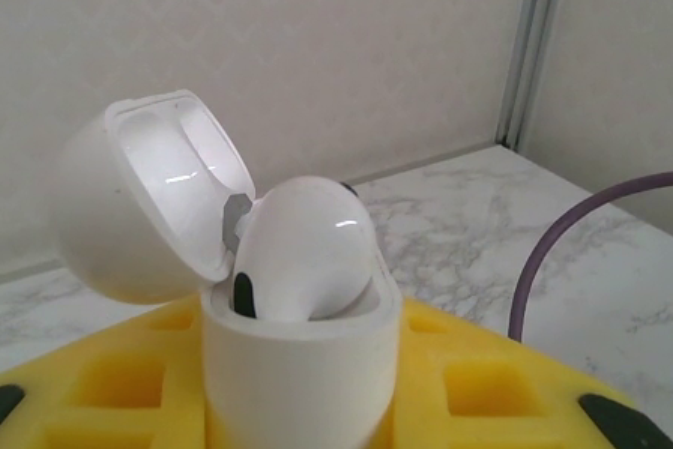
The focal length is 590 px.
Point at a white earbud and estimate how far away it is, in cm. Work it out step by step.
Position in the image: (305, 262)
Edges: (238, 249), (376, 249)
Span in pixels = 376 − 238 = 138 px
True span ≈ 1.5 cm
Distance from the camera = focal length × true span ÷ span in pixels = 590 × 1.5 ÷ 138 = 6.4 cm
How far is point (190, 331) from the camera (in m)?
0.072
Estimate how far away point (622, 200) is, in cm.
81.9
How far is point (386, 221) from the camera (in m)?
0.701
